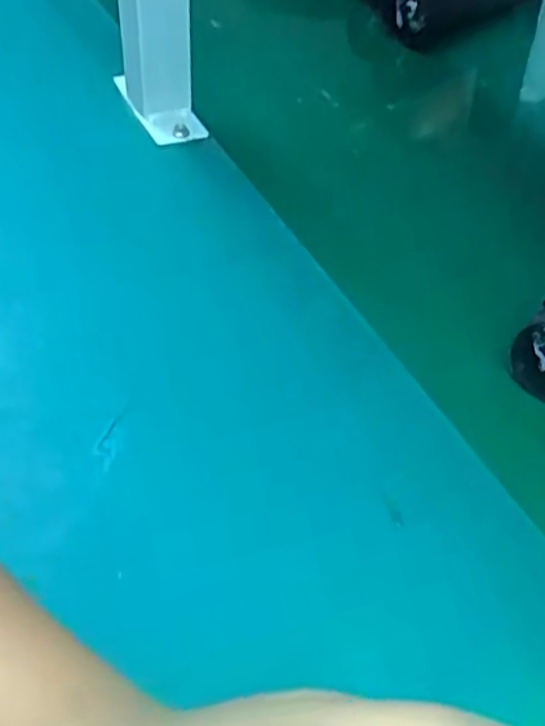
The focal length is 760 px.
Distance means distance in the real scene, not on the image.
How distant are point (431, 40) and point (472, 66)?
112 millimetres

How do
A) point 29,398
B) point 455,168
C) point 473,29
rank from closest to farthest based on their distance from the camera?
1. point 29,398
2. point 473,29
3. point 455,168

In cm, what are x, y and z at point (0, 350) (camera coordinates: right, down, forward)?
(-14.9, -0.6, 42.9)

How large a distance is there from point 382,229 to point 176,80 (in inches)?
20.66

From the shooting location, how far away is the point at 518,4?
808mm

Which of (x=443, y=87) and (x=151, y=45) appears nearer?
(x=151, y=45)

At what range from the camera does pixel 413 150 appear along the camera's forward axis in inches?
39.57

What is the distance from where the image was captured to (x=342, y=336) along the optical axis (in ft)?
1.494

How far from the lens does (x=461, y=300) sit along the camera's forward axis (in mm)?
1101

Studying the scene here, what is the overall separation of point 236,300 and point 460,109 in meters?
0.568

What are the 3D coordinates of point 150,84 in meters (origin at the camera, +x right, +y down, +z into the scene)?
(-0.088, -0.201, 0.583)

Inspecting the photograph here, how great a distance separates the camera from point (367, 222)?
1047 mm

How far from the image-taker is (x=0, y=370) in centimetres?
41.6

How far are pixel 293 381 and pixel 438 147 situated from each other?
0.650 metres

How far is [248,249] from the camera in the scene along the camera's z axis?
52.3 centimetres

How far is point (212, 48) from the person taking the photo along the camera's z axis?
761mm

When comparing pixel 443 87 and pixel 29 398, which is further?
pixel 443 87

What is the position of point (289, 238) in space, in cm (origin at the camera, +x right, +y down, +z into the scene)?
(1.2, -8.1, 51.1)

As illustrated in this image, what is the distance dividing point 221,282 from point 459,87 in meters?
0.497

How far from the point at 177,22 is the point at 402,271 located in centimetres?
60.1

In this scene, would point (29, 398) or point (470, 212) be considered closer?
point (29, 398)

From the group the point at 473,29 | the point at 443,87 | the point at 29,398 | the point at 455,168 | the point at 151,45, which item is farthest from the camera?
the point at 455,168

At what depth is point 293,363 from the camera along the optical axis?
1.510ft
